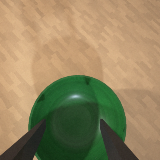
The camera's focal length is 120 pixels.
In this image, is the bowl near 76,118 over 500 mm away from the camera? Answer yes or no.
No.
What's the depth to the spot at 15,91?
Depth: 225 mm.
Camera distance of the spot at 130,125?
234 mm or so.
